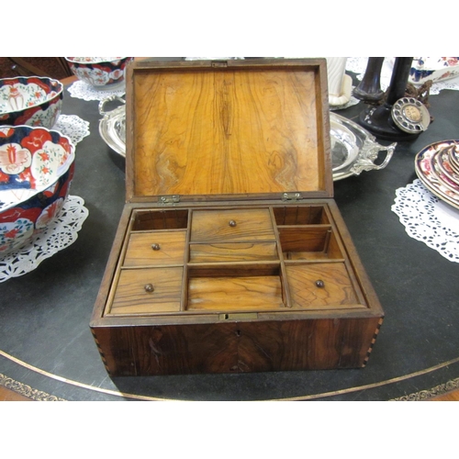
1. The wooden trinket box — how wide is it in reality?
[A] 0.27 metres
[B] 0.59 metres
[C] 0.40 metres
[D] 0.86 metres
[A]
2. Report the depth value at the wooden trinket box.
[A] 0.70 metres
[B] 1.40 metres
[A]
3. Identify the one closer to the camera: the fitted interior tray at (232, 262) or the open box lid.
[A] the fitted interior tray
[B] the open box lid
[A]
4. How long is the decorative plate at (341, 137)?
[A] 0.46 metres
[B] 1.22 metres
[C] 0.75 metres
[A]
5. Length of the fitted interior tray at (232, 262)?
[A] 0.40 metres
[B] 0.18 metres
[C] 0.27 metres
[C]
